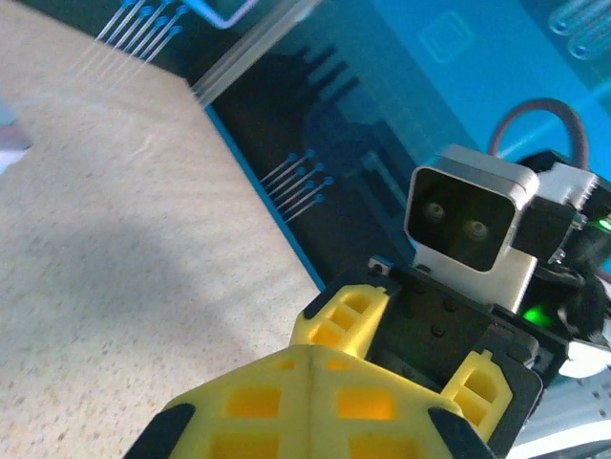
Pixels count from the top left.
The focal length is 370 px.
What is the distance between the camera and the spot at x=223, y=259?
0.545 m
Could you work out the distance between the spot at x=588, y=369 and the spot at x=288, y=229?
0.642 m
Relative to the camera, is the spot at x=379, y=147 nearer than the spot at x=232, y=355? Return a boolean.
false
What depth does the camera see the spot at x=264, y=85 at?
0.847 m
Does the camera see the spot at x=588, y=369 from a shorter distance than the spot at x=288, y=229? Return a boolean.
true
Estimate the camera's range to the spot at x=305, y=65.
0.812 m
